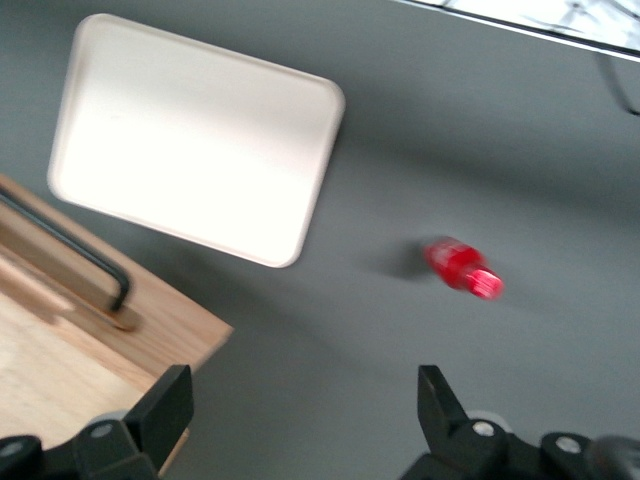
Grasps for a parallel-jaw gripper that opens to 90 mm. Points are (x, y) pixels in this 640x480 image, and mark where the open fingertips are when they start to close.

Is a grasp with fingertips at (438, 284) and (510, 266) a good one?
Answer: Yes

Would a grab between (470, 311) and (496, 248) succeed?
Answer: Yes

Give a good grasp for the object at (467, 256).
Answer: [[458, 298], [487, 256]]

